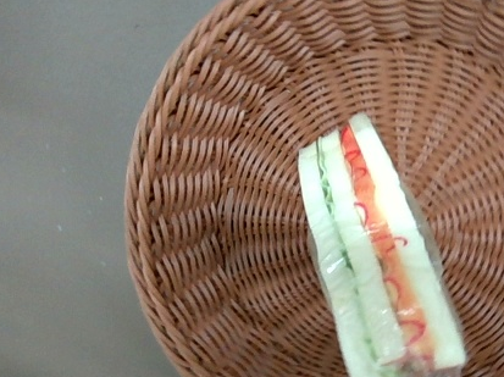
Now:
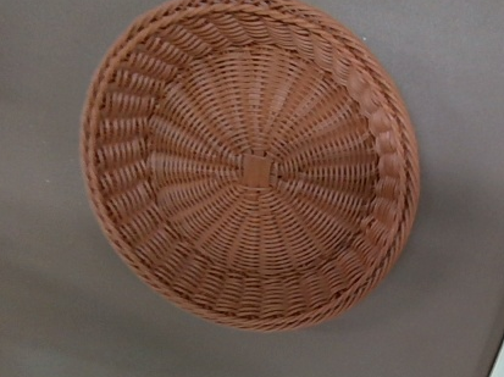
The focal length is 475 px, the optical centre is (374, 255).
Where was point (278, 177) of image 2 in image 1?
hidden
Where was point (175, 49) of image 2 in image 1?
[294, 35]
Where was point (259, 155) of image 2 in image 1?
hidden
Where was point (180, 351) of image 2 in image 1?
out of view
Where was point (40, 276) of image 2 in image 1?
[27, 369]
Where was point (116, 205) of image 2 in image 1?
[169, 270]
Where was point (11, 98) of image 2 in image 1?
[25, 104]
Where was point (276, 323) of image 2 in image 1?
out of view
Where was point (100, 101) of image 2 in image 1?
[171, 104]
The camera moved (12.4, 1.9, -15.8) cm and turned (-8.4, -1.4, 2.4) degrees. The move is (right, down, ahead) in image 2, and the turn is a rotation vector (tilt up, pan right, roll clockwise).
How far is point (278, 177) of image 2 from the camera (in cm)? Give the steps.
In image 1: hidden, so can't triangulate
Depth by eye ≈ 44.6 cm
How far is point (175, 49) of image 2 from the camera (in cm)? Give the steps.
In image 1: (294, 35)
Lens distortion: small
Corrected for the turn = (294, 35) rotated by (8.4, 1.4, -2.4) degrees = (288, -51)
Shift in x = 288 − 175 = 113 px
Pixels from centre = 288 − 374 = -86 px
Depth = (focal length × move right − pixels from centre × move ahead) ÷ shift = (475 × 12.4 − (-86) × (-15.8)) ÷ 113 = (5890 − 1358.8) ÷ 113 = 4531.2 ÷ 113 = 40.1 cm
